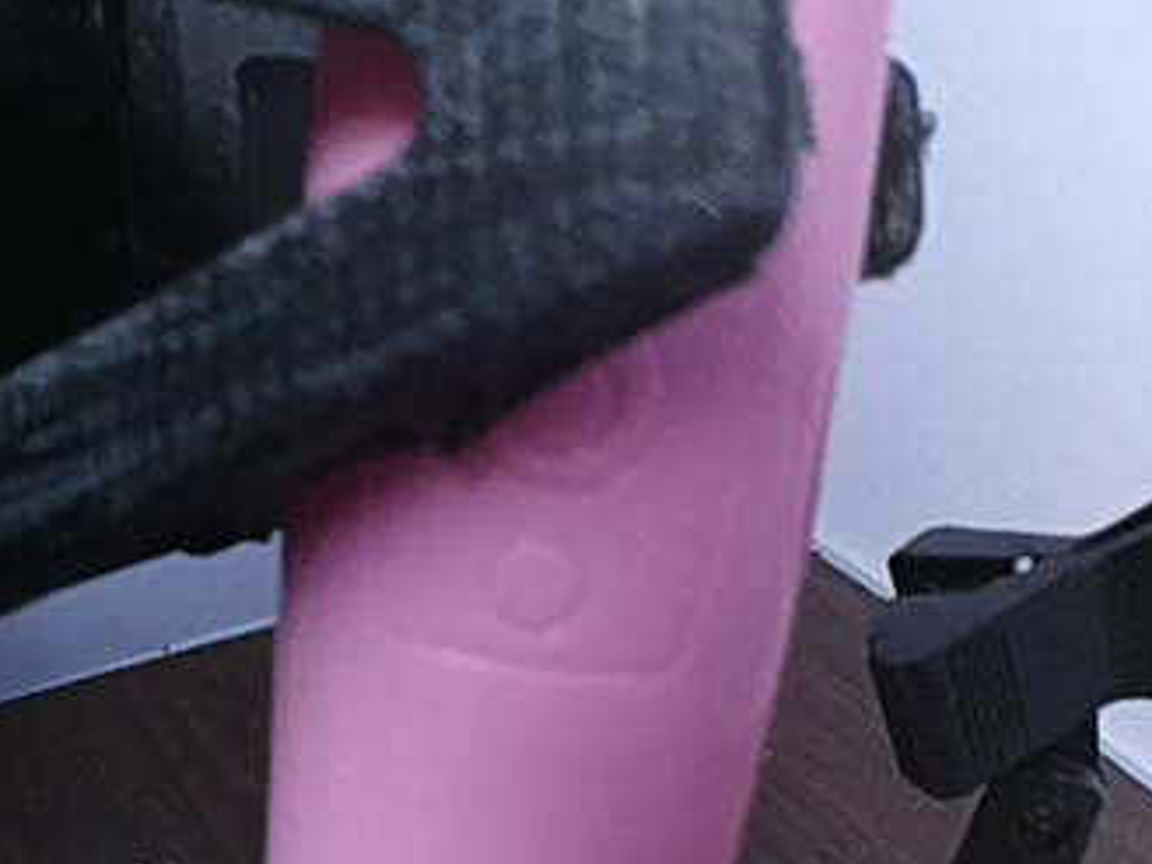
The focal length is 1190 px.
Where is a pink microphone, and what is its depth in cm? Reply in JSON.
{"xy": [537, 624], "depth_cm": 6.2}
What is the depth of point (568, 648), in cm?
6.2
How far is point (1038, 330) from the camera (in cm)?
63.6
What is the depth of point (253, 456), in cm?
5.6
